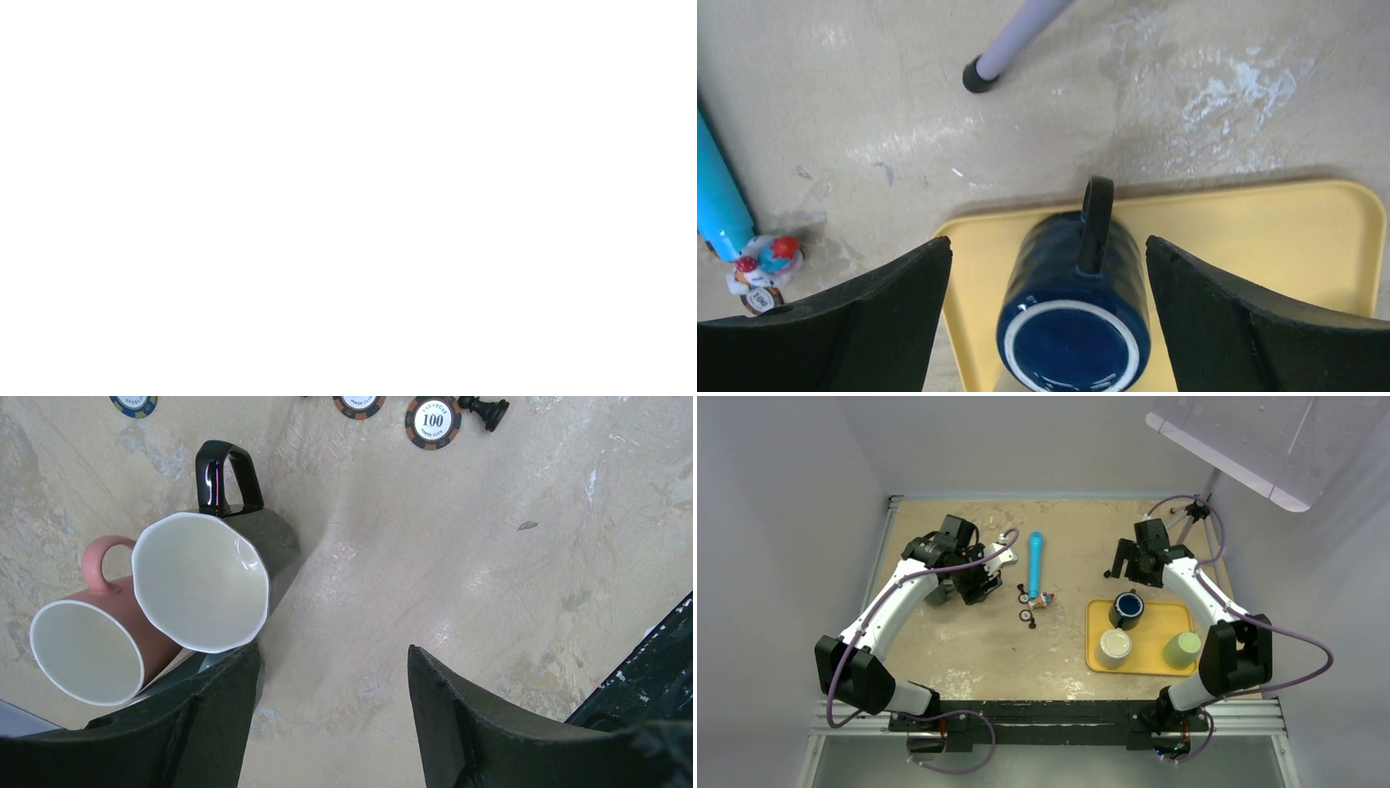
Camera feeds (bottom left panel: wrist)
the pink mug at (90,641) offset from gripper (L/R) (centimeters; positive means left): +18.4
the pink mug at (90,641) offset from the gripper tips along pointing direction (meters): 0.065
